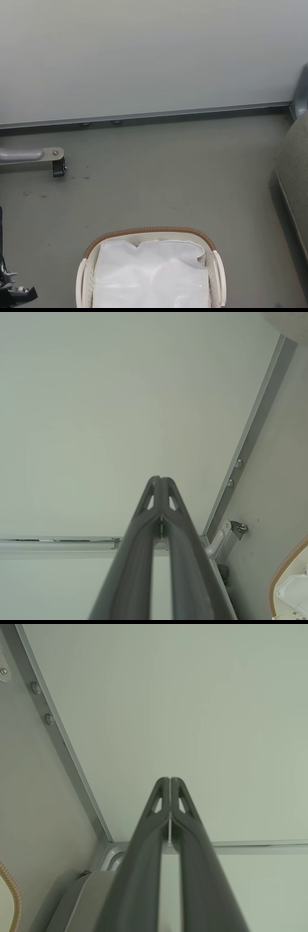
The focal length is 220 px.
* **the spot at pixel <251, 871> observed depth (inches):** 36.5
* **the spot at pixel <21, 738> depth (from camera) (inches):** 24.7
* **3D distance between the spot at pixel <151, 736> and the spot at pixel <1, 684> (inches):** 16.3
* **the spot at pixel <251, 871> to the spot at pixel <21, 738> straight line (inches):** 38.5
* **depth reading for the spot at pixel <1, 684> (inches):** 22.5
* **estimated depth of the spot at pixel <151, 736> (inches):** 25.9
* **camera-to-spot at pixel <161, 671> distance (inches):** 21.7
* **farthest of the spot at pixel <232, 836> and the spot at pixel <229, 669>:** spot at pixel <232, 836>
